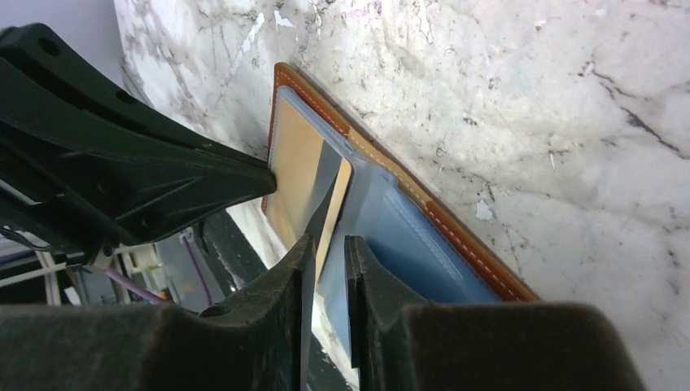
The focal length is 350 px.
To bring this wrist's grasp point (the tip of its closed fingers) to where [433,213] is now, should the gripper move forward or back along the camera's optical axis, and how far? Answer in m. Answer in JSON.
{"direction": "back", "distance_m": 0.033}

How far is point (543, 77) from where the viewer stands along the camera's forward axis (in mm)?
84

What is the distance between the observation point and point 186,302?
0.632 m

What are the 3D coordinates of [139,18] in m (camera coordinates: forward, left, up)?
(0.400, 0.239, 0.206)

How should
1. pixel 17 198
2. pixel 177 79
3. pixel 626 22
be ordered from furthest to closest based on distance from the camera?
pixel 177 79
pixel 17 198
pixel 626 22

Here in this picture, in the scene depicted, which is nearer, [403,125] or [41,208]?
[403,125]

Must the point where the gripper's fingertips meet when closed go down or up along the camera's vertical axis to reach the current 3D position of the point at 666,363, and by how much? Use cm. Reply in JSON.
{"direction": "down", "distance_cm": 1.9}

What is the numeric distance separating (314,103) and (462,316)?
13.4cm

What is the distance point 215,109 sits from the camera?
27.3cm

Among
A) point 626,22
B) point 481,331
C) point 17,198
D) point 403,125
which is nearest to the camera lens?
point 481,331

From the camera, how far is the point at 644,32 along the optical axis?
0.222 ft

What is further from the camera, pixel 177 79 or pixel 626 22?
pixel 177 79

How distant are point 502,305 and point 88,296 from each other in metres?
2.599

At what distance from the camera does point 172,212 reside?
192 millimetres

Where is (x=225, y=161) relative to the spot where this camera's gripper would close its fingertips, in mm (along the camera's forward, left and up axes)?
(28, 55, 37)

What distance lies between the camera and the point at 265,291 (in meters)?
0.086

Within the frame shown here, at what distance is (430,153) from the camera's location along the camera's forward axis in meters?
0.116

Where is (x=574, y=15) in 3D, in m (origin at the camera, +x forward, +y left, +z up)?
(0.076, -0.049, 0.039)

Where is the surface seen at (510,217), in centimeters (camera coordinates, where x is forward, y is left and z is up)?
(9.9, -4.6, -0.6)

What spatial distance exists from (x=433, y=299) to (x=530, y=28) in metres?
0.083

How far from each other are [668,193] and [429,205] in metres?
0.061

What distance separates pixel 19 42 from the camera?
0.451ft

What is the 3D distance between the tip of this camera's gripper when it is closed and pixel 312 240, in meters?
0.015

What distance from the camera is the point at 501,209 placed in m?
0.101

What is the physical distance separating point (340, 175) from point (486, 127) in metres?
0.062

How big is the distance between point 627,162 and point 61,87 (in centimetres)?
20.0

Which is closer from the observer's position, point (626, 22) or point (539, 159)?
point (626, 22)
